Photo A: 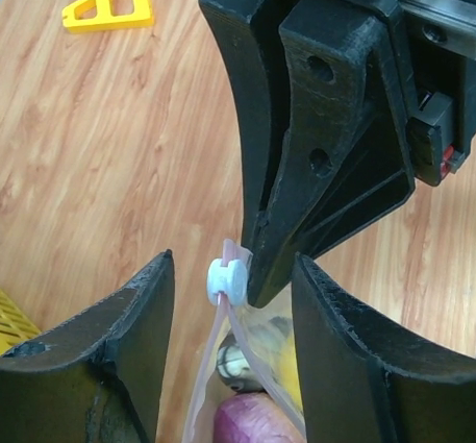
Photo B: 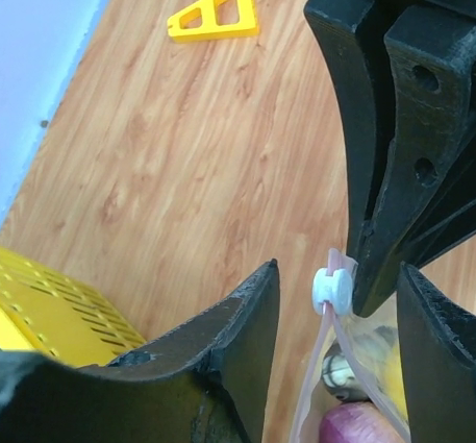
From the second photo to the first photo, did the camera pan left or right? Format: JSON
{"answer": "right"}

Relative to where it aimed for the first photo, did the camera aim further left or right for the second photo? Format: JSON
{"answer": "left"}

